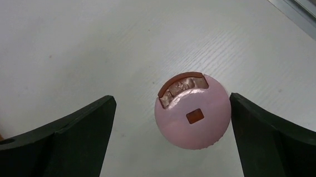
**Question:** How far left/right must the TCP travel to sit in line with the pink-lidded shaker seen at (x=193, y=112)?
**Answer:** right 1.3 cm

